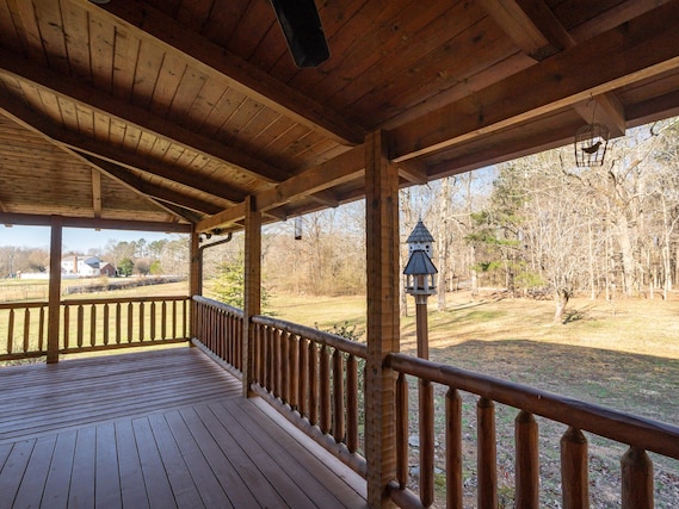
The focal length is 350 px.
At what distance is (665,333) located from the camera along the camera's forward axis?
7.02 m

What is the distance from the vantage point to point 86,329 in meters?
10.6

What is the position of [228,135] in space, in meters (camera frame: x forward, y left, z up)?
(2.76, 0.90, 0.97)

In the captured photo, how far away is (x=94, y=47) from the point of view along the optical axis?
1957 millimetres

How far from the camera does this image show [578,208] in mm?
7649

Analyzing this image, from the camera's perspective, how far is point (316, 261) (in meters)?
14.3

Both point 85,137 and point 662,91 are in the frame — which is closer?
point 662,91

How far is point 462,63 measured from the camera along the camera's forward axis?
4.99ft

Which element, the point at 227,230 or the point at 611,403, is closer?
the point at 611,403

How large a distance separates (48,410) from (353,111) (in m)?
4.00

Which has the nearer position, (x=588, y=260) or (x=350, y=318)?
(x=588, y=260)

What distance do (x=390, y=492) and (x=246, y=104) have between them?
2.59 metres

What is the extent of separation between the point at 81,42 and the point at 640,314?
34.8ft

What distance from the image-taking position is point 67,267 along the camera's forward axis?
9.92 meters

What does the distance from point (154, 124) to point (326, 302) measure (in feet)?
37.4

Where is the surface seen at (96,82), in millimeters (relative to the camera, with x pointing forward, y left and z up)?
(2315, 1684, 1186)

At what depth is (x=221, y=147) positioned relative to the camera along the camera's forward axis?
9.46ft

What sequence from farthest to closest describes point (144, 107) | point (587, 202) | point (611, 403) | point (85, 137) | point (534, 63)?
point (587, 202)
point (611, 403)
point (85, 137)
point (144, 107)
point (534, 63)

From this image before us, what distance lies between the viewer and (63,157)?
4.22m

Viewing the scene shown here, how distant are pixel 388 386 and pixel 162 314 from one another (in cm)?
508

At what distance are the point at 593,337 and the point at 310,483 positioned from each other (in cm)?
747

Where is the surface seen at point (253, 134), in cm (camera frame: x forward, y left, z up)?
(268, 68, 94)

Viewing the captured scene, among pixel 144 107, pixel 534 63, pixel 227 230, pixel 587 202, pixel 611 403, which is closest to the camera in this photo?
pixel 534 63
